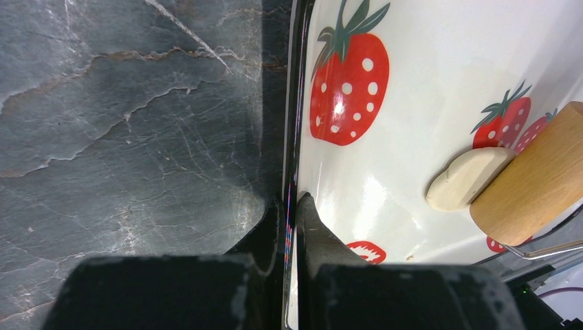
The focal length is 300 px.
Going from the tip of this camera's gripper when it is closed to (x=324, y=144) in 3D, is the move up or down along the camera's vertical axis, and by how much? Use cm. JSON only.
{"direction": "up", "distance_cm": 2.9}

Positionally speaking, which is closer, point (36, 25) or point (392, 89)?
point (36, 25)

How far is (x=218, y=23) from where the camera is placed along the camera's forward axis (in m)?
0.097

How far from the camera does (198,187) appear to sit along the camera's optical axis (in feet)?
0.426

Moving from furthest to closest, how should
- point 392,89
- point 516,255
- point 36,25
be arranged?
point 516,255
point 392,89
point 36,25

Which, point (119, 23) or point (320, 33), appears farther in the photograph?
point (320, 33)

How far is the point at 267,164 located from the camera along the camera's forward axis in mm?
138

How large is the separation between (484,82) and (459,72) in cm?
2.3

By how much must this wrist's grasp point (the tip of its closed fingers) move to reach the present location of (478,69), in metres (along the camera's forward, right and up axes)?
(0.007, 0.098, 0.069)

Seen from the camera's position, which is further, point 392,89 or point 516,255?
point 516,255

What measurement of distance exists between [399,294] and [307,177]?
4.76 inches

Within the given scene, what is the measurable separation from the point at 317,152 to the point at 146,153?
2.97 inches

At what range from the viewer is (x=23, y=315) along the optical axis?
0.436 feet

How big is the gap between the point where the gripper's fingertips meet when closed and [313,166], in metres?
0.021

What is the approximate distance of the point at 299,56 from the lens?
0.371 ft

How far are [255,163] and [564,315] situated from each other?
0.560m

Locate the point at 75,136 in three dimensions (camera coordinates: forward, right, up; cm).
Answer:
(9.9, -7.4, 1.0)

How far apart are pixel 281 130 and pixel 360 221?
9.6 centimetres

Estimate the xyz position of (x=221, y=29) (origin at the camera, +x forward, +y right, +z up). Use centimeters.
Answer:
(9.8, -2.5, 4.5)

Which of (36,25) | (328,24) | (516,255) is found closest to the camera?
(36,25)

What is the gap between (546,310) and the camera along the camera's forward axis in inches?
16.74

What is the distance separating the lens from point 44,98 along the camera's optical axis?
0.089 metres

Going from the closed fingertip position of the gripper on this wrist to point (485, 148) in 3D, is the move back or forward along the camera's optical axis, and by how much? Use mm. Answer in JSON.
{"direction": "forward", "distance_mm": 48}

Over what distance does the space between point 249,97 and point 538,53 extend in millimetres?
168

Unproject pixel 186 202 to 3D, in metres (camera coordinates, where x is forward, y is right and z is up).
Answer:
(0.132, -0.049, -0.016)

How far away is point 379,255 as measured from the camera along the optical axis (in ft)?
0.761

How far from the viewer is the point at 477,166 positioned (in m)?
0.197
